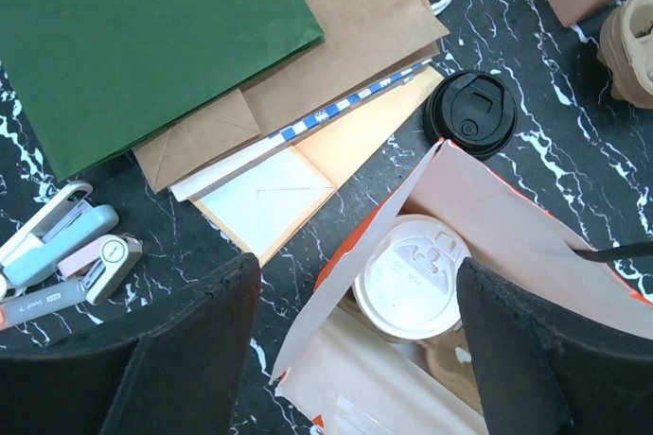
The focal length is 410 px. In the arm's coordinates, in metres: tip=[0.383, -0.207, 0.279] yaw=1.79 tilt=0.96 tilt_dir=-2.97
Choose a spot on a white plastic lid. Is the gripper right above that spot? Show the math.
White plastic lid: at (405, 286)
Going straight down, the gripper lands at: (341, 251)
Error right in the picture ≈ 0.042 m
Error up in the picture ≈ -0.023 m
Picture right, in the arm's axes = (cos(yaw), sin(yaw)) = (cos(1.79), sin(1.79)) = (-0.217, 0.976)
Picture up, in the arm's axes = (-sin(yaw), cos(yaw)) = (-0.976, -0.217)
Move = error right * picture right + error up * picture up = 0.042 * (-0.217, 0.976) + (-0.023) * (-0.976, -0.217) = (0.013, 0.046) m
Goal = tip + move = (0.383, -0.207) + (0.013, 0.046) = (0.396, -0.161) m
Length of the move = sqrt(0.013^2 + 0.046^2) = 0.048 m
Lined up (within 0.02 m)? 0.048 >= 0.02, so no
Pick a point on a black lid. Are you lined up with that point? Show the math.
Black lid: at (469, 113)
Going straight down, the gripper lands at: (341, 251)
Error right in the picture ≈ 0.119 m
Error up in the picture ≈ 0.130 m
Picture right, in the arm's axes = (cos(yaw), sin(yaw)) = (cos(1.79), sin(1.79)) = (-0.217, 0.976)
Picture up, in the arm's axes = (-sin(yaw), cos(yaw)) = (-0.976, -0.217)
Move = error right * picture right + error up * picture up = 0.119 * (-0.217, 0.976) + 0.130 * (-0.976, -0.217) = (-0.153, 0.088) m
Goal = tip + move = (0.383, -0.207) + (-0.153, 0.088) = (0.230, -0.119) m
Length of the move = sqrt((-0.153)^2 + 0.088^2) = 0.177 m
Lined up (within 0.02 m)? 0.177 >= 0.02, so no
